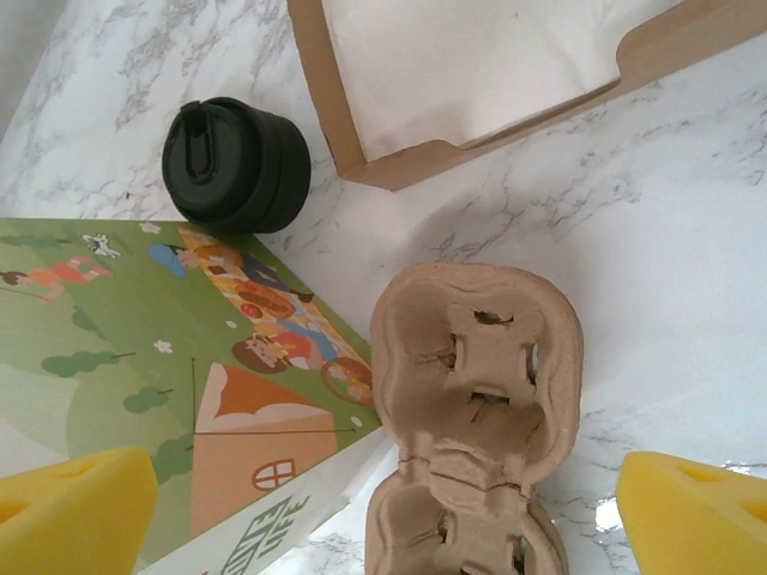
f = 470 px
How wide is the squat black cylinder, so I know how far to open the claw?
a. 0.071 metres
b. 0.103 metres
b
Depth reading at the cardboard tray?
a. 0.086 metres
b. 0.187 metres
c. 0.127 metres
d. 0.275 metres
d
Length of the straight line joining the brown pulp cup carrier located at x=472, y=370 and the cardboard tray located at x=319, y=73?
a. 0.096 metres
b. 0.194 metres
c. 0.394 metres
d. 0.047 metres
b
